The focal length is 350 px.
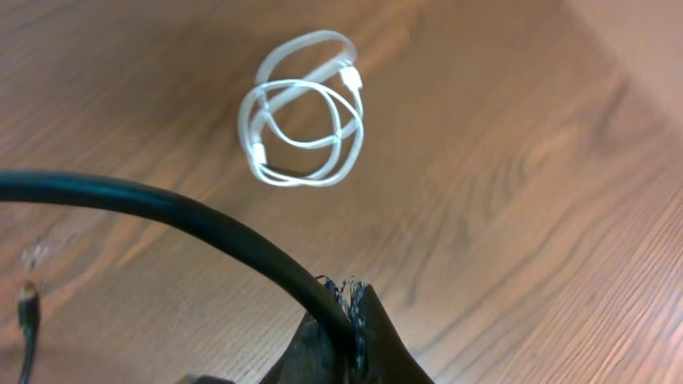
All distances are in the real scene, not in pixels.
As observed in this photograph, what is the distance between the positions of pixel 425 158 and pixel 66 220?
0.955 ft

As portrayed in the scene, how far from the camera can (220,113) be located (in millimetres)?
287

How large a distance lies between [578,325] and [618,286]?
60 mm

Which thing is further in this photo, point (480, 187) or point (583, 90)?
point (583, 90)

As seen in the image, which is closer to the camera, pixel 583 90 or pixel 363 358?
pixel 363 358

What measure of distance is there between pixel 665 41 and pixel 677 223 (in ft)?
0.636

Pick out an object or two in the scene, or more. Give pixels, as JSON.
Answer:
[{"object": "white cable", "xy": [259, 158]}]

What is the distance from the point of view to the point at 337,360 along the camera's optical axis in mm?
65

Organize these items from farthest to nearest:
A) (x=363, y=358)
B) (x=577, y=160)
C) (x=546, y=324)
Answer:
(x=577, y=160) → (x=546, y=324) → (x=363, y=358)

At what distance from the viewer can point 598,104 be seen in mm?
360

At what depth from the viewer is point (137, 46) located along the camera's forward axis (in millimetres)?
283

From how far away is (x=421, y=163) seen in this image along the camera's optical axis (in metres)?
0.313

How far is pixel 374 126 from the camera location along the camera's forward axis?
30.9cm

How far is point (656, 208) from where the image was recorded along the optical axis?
35.3 centimetres

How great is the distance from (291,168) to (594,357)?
32.5 centimetres

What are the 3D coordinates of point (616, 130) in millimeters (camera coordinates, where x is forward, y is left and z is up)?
(359, -291, 63)

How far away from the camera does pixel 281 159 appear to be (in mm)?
290

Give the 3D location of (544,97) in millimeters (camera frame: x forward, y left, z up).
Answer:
(349, -210, 94)
